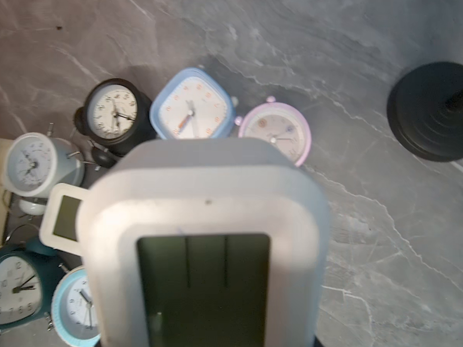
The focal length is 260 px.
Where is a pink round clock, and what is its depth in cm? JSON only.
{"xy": [276, 134], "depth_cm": 31.7}
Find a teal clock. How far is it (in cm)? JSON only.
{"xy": [17, 287], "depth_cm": 30.1}
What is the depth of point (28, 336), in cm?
33.9
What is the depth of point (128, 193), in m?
0.059
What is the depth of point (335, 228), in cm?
31.3
